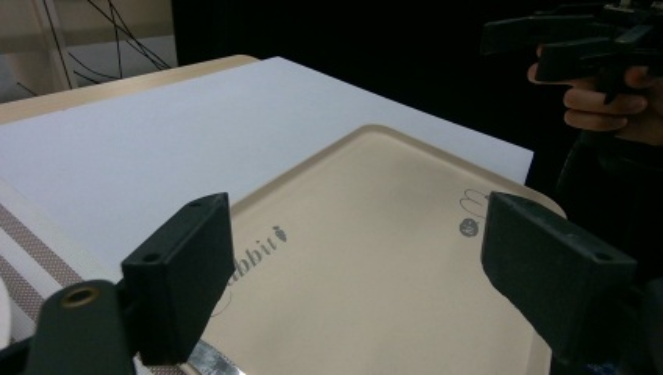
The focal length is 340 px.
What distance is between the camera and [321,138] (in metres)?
0.449

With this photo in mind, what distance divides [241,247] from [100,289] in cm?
21.5

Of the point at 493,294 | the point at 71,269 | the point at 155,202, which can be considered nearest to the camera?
the point at 71,269

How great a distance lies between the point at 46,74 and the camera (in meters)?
1.077

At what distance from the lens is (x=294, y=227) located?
0.303 meters

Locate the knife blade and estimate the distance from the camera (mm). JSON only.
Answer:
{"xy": [207, 360], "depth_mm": 201}

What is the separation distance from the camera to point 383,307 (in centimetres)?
25.2

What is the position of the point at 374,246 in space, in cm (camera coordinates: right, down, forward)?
(3.9, 5.3, 30.1)

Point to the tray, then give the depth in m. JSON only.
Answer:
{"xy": [376, 258], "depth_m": 0.288}

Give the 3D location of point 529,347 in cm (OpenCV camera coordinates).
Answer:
(14.4, 11.6, 24.2)

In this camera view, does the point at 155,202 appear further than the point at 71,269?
Yes

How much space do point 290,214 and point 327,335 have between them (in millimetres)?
119

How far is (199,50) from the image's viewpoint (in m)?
1.264

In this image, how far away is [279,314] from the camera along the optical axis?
233 mm

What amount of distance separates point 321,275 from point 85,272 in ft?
0.551

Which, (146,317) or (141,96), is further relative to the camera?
(141,96)

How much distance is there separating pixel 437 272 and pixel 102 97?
18.77 inches

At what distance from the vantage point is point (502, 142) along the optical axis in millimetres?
530

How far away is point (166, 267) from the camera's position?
2.52 inches
